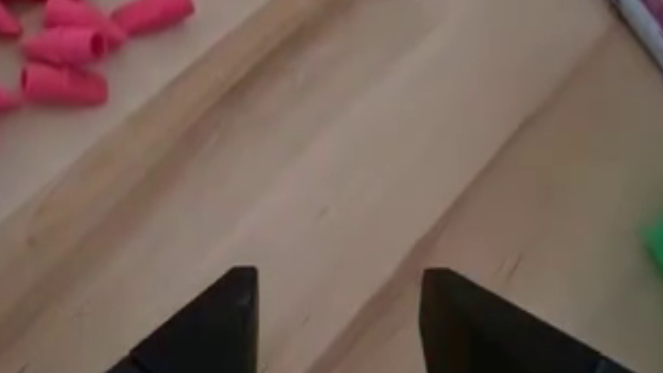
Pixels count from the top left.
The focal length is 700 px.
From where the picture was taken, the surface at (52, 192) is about 19.5 cm away.
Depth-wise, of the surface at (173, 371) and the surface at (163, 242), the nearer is the surface at (173, 371).
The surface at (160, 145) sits 20.9 cm from the camera.
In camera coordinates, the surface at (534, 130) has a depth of 26.1 cm.
